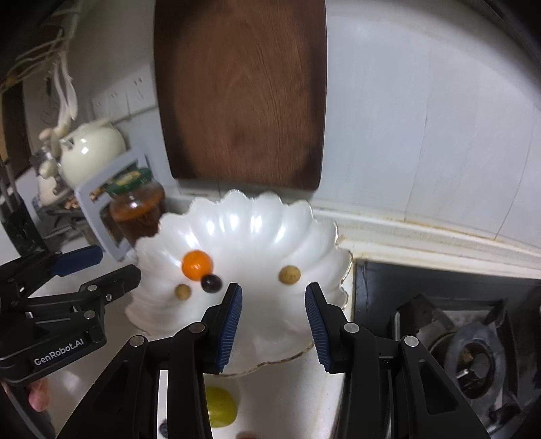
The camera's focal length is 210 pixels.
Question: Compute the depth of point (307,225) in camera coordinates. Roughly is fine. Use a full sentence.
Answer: Point (307,225) lies at roughly 12 in from the camera.

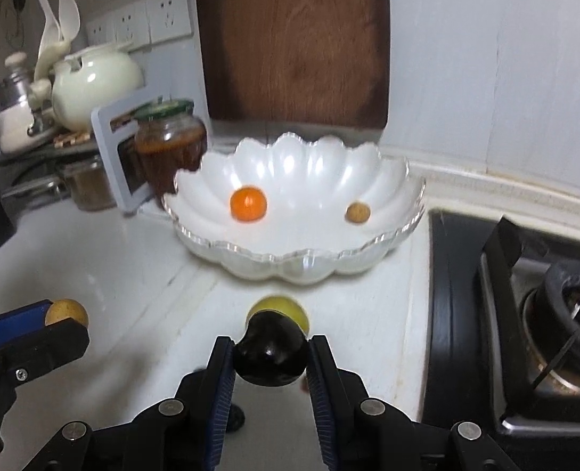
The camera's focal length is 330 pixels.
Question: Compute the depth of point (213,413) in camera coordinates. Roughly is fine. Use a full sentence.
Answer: Point (213,413) lies at roughly 3 in from the camera.

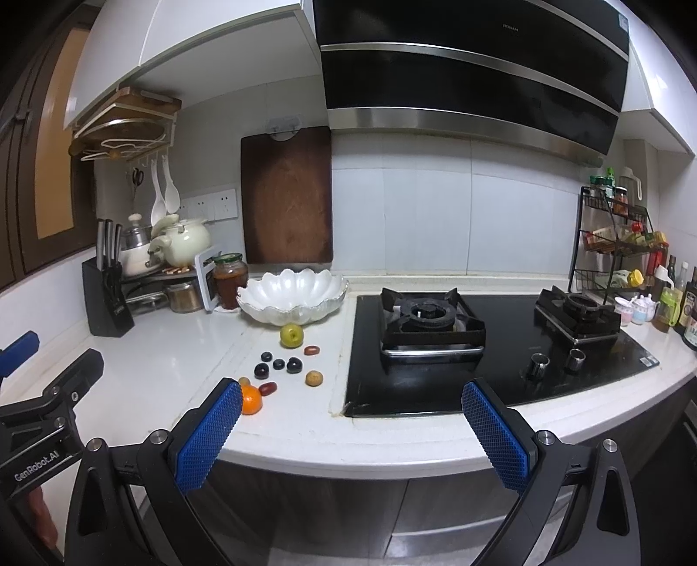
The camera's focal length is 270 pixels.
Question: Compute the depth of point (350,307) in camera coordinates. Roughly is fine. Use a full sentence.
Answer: Point (350,307) lies at roughly 27 in from the camera.

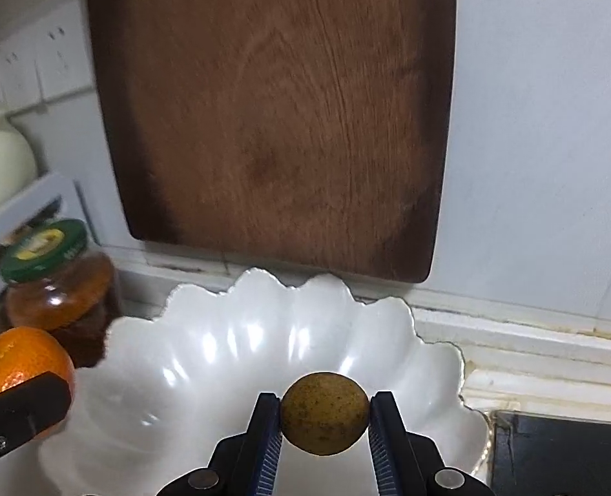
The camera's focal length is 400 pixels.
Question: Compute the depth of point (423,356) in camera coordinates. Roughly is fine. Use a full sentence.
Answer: Point (423,356) lies at roughly 10 in from the camera.

